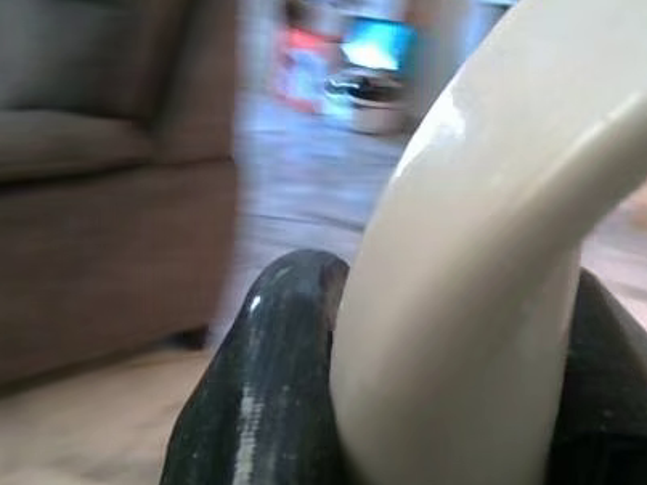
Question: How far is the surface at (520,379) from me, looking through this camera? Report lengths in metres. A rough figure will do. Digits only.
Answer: 0.05

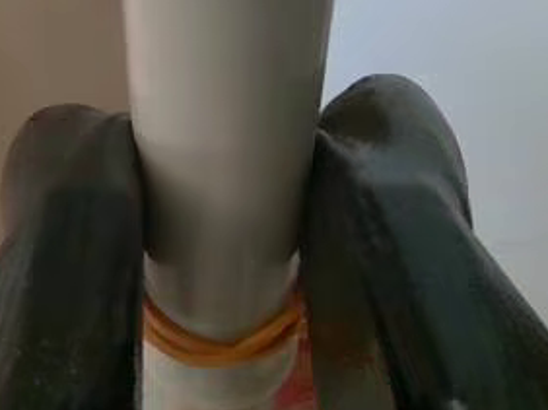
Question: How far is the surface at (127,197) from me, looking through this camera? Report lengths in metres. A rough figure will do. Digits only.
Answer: 0.07

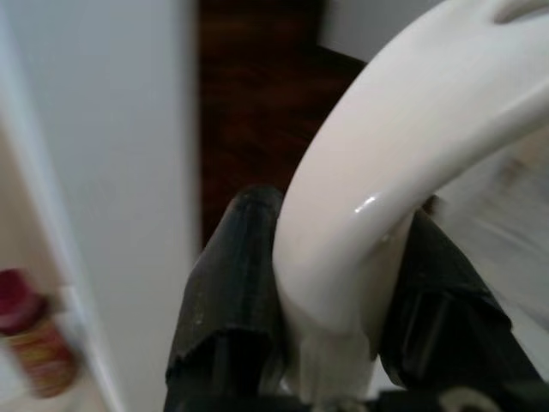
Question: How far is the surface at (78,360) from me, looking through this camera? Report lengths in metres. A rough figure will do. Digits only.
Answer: 0.90

